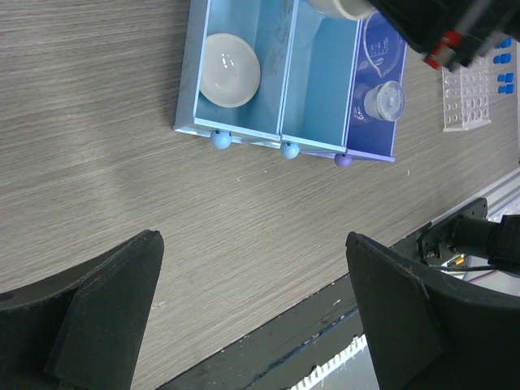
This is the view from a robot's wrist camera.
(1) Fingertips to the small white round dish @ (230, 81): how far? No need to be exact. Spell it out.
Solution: eight inches
